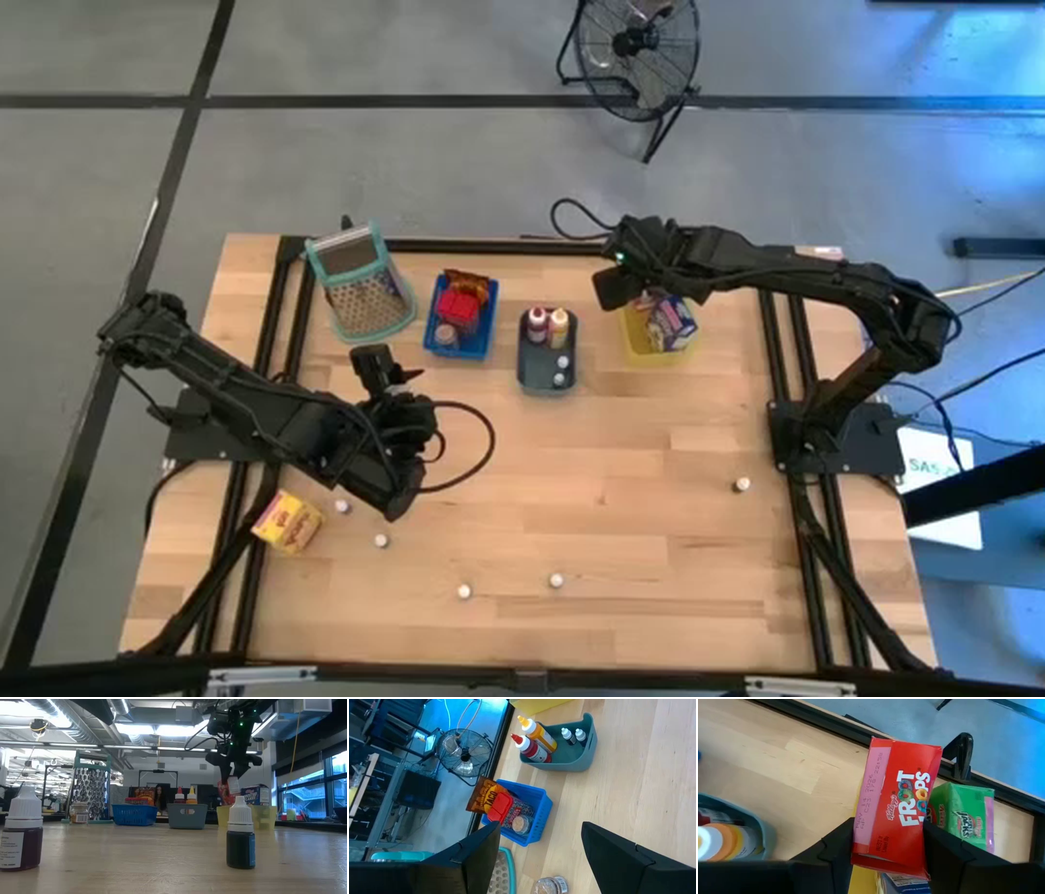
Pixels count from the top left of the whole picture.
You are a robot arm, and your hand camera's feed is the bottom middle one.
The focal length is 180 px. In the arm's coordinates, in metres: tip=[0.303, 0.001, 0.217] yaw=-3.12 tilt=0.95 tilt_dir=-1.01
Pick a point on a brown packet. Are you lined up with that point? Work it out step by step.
Brown packet: at (482, 796)
Spot straight below the gripper: (614, 857)
Offset right in the image ~ -0.214 m
Offset up in the image ~ 0.128 m
Image right, in the arm's axes = (cos(yaw), sin(yaw)) = (cos(-3.12), sin(-3.12)) = (-1.000, -0.022)
Image up, in the arm's axes = (-sin(yaw), cos(yaw)) = (0.022, -1.000)
Move = offset right * image right + offset up * image up = -0.214 * (-1.000, -0.022) + 0.128 * (0.022, -1.000) = (0.217, -0.123) m
Target = tip + move = (0.303, 0.001) + (0.217, -0.123) = (0.520, -0.122) m
Distance to move = sqrt(0.217**2 + (-0.123)**2) = 0.249 m
Lined up (within 0.02 m)? 0.249 >= 0.02, so no
